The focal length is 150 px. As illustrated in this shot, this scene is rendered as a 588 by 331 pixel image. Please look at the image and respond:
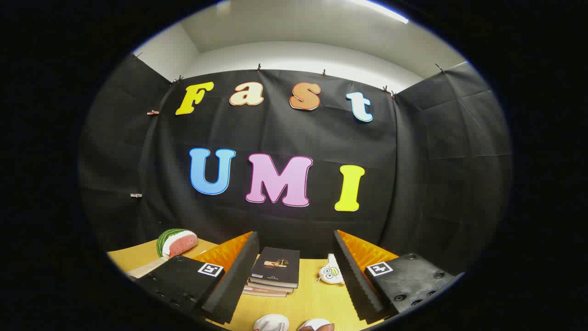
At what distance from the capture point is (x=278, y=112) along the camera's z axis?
2.740ft

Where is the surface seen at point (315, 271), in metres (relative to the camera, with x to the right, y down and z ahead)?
(0.079, 0.523, 0.540)

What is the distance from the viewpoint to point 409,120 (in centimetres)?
82.3

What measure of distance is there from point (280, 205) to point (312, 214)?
18.6 cm

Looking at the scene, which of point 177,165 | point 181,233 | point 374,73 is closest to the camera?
point 181,233

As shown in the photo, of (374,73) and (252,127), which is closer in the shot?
(252,127)

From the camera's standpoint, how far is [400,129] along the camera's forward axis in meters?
0.885

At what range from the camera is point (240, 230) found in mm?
772

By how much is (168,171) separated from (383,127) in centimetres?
154.5

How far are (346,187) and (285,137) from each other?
478mm

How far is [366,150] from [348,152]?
0.411 feet

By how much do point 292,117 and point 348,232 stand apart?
2.821 feet

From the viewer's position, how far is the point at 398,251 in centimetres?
67.6

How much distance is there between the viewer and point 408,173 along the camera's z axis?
79.1cm

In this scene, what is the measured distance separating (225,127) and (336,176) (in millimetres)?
750

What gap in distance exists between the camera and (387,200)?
84.1 cm

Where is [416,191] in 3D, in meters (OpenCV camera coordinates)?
(0.735, 0.138, 0.713)

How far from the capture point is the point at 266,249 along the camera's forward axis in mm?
570

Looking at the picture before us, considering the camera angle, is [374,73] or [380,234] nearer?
[380,234]

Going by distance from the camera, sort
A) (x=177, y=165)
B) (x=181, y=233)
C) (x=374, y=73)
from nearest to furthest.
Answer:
(x=181, y=233) → (x=177, y=165) → (x=374, y=73)

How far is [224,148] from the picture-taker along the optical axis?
80.8 cm

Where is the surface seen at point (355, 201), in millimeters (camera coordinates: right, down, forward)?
(336, 203, 826)

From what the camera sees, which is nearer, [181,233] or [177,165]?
[181,233]
